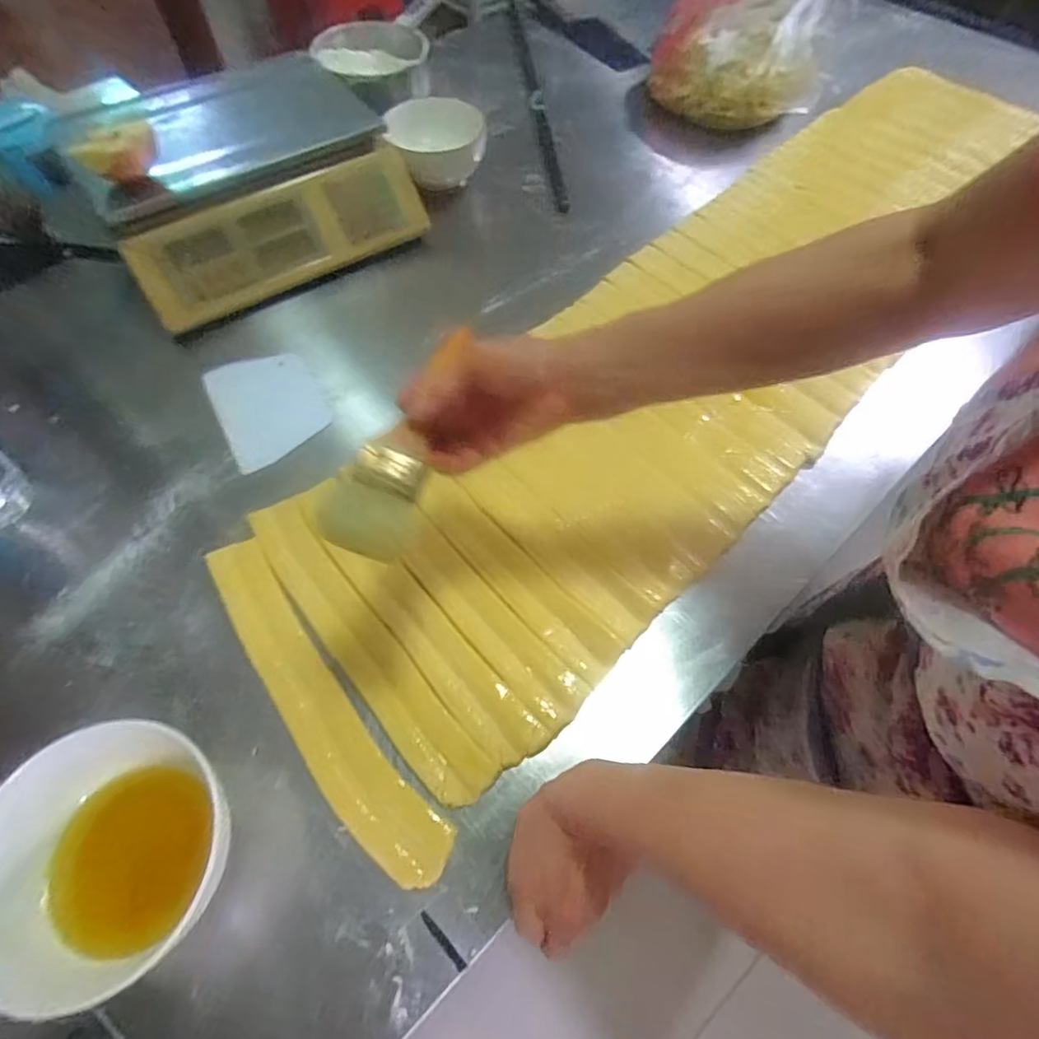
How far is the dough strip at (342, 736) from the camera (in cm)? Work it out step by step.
Opposite edges: (211, 552), (436, 881)
Physical size ≈ 31.4 cm
Size in pixels = sqrt((436 - 211)^2 + (881 - 552)^2) = 399 px
Focal length ≈ 590 px
Depth = focal length * physical size / size in pixels = 590 * 31.4 / 399 = 46.4 cm
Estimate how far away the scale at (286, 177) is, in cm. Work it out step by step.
Opposite edges: (118, 237), (384, 127)
Physical size ≈ 35.3 cm
Size in pixels = sqrt((384 - 118)^2 + (237 - 127)^2) = 288 px
Depth = focal length * physical size / size in pixels = 590 * 35.3 / 288 = 72.3 cm
